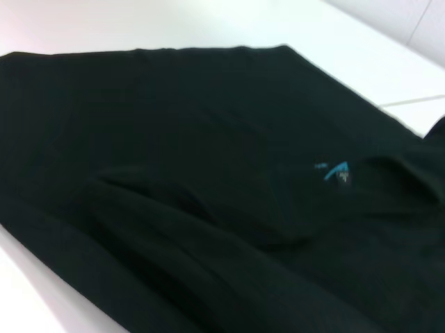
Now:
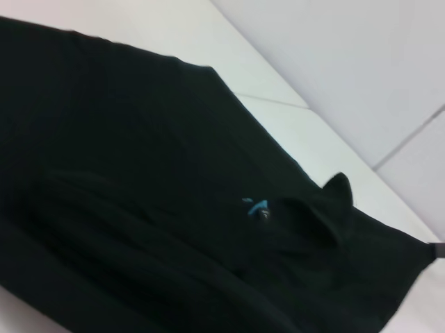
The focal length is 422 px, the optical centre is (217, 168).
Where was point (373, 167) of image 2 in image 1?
out of view
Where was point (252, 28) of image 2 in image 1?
[380, 22]
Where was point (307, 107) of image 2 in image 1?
out of view
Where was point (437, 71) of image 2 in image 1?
out of view
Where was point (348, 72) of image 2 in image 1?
out of view
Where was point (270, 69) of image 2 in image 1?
[415, 63]
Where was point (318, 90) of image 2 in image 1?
out of view
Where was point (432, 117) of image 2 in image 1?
out of view
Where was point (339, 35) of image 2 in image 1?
out of view
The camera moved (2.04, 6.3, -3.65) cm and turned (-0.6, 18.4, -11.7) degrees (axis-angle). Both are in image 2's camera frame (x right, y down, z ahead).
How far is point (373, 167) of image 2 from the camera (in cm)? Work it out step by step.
In image 1: out of view, so can't triangulate
Depth by eye ≈ 90.5 cm
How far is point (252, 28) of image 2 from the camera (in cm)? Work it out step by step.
In image 1: (380, 22)
Lens distortion: small
Corrected for the turn = (380, 22) rotated by (0.6, -18.4, 11.7) degrees = (262, 49)
Shift in y = 49 − 28 = 21 px
Pixels from centre = 49 − 168 = -119 px
Depth = (focal length × move down − pixels from centre × move ahead) ÷ shift = (422 × 6.3 − (-119) × (-3.65)) ÷ 21 = (2658.6 − 434.35) ÷ 21 = 2224.25 ÷ 21 = 105.9 cm
